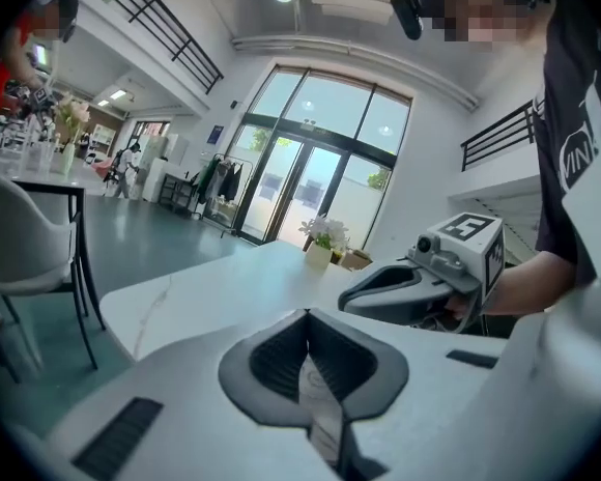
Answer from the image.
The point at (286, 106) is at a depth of 9.5 ft.
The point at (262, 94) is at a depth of 9.7 ft.
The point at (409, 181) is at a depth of 8.0 ft.
